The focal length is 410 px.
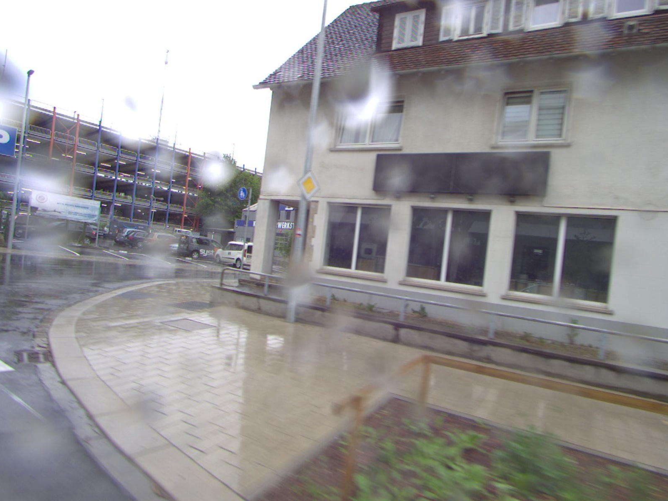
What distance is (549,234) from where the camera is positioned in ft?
31.6

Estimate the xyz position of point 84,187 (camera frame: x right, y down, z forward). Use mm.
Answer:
(-39628, -9608, 67953)

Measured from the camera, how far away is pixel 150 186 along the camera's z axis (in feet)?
208

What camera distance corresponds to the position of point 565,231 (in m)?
9.44

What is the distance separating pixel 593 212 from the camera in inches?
357

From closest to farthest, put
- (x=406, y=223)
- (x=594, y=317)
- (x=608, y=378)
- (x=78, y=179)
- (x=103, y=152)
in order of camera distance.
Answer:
1. (x=608, y=378)
2. (x=594, y=317)
3. (x=406, y=223)
4. (x=103, y=152)
5. (x=78, y=179)

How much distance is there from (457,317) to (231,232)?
59187 mm

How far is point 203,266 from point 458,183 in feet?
68.2

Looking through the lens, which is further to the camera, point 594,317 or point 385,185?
point 385,185

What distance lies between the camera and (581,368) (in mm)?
5566

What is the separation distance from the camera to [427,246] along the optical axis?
1599 centimetres

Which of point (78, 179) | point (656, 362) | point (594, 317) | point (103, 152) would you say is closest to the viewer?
point (656, 362)

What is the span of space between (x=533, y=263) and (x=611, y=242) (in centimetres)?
166

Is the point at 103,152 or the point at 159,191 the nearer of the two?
the point at 103,152

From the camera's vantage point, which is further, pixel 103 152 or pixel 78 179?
pixel 78 179

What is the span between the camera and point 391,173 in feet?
37.5

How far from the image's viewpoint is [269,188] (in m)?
13.7

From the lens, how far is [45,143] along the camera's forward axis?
178 ft

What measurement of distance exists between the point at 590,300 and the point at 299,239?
9.75 m

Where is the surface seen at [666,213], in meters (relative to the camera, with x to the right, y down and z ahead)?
(7.02, -0.75, 8.39)

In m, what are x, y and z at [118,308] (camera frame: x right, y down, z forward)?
(-4.03, 1.06, 7.92)

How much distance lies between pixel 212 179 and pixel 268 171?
56177 mm

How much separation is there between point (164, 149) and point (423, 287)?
6278 centimetres
